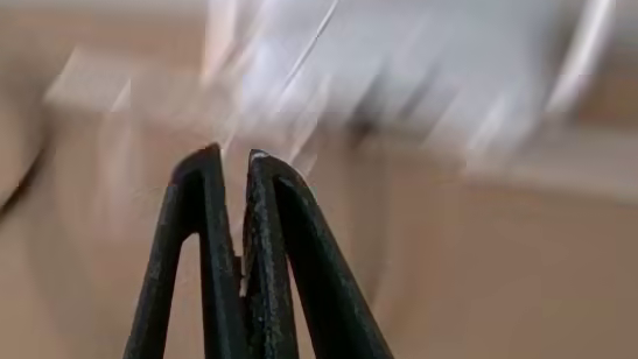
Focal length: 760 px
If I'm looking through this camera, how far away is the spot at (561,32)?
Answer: It's about 0.595 metres away.
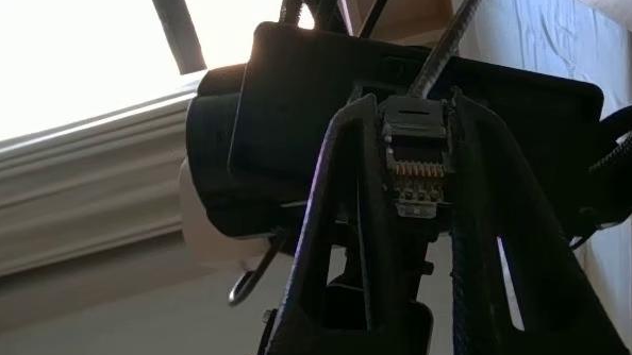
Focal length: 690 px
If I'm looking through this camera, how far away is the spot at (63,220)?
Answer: It's about 3.669 metres away.
